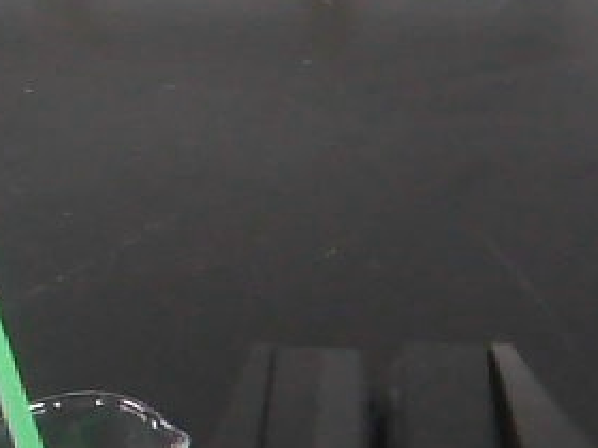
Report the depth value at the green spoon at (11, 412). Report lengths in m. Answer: Roughly 0.251m
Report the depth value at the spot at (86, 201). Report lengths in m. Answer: Roughly 0.442m
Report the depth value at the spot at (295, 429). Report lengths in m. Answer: Roughly 0.094m
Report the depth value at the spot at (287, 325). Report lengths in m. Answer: Roughly 0.373m
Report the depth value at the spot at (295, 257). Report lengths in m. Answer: Roughly 0.404m
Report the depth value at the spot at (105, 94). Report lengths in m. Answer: Roughly 0.518m
